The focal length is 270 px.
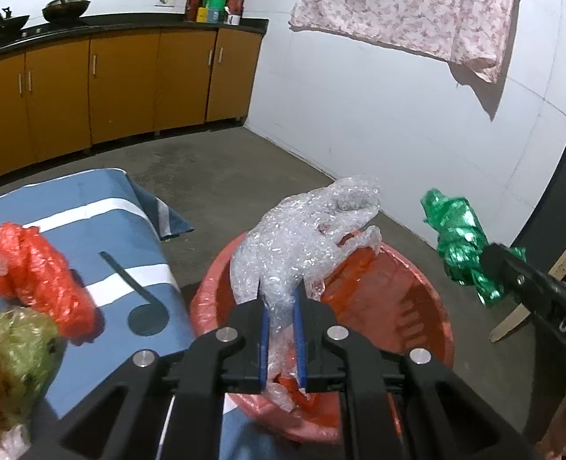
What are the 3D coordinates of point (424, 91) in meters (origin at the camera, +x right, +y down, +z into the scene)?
(0.655, -0.627, 0.997)

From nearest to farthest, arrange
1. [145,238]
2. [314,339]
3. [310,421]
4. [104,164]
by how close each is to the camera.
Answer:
[314,339] < [310,421] < [145,238] < [104,164]

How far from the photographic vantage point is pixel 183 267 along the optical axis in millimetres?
869

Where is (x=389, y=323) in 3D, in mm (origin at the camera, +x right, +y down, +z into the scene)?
(147, 131, 338)

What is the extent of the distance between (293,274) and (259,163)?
150.6cm

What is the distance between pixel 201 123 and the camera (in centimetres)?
168.5

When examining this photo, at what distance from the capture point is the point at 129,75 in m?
1.126

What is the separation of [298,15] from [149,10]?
110.0 cm

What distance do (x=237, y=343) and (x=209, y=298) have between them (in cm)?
16.0

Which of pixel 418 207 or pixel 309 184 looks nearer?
pixel 418 207

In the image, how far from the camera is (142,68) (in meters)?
1.151

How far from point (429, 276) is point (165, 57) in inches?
70.60

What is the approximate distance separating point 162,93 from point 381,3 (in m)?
1.332

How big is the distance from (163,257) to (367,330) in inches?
11.70

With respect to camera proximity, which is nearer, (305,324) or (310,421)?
(305,324)

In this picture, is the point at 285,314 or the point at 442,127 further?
the point at 442,127

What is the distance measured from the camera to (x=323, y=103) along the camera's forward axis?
1.422 metres

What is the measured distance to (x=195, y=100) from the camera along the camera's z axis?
5.041 ft

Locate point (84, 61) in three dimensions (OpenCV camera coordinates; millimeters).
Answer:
(-1020, -842, 883)

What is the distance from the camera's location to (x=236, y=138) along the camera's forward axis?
5.801 ft

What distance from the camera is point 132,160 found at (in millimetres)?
1309

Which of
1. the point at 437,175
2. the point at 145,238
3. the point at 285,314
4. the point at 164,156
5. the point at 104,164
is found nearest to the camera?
the point at 285,314

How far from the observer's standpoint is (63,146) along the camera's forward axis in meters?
1.079
